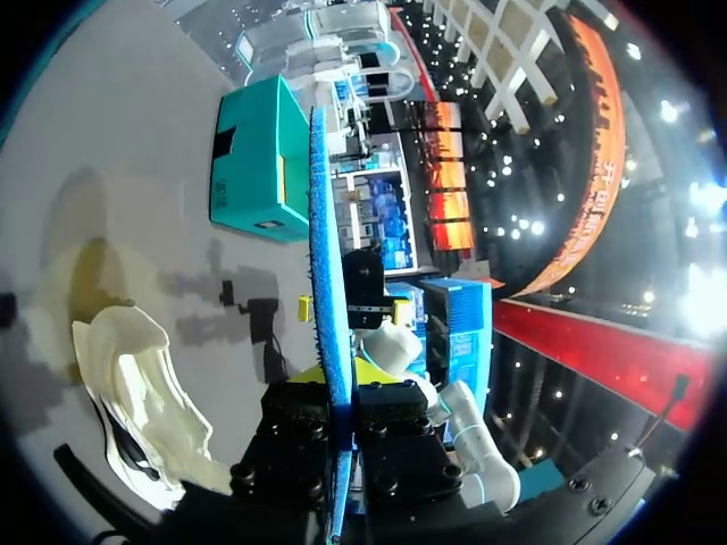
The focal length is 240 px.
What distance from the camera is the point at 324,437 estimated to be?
0.206 ft

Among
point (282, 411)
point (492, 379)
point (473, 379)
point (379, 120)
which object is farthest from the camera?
point (379, 120)

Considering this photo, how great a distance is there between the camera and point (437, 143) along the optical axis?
5.991m

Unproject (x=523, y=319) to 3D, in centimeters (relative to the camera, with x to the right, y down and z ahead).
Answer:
(340.0, 97.0, 396.0)

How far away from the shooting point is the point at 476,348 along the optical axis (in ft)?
7.439

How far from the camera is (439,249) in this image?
6211mm

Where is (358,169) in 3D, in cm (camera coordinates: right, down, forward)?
(7.2, -277.1, 612.3)

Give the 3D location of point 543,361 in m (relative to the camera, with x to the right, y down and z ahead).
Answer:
(4.065, 1.944, 3.751)

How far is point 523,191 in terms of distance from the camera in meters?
4.335

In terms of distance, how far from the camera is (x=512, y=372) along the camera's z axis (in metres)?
4.682

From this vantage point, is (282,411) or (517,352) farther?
(517,352)

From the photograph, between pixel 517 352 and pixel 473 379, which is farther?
pixel 517 352

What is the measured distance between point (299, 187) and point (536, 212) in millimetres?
5381

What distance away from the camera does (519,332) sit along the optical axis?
13.185 feet

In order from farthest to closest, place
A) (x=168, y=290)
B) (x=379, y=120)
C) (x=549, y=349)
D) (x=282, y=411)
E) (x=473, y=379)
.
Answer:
(x=379, y=120) > (x=549, y=349) > (x=473, y=379) > (x=168, y=290) > (x=282, y=411)

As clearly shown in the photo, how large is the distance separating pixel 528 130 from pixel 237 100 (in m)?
5.895

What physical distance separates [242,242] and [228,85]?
382 millimetres

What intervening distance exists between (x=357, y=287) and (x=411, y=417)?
274 millimetres

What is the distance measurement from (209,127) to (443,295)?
254.6cm

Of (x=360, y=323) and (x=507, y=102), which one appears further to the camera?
(x=507, y=102)

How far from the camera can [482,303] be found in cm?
226.0

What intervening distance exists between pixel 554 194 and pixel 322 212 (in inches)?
214.87

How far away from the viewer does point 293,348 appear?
0.698 metres
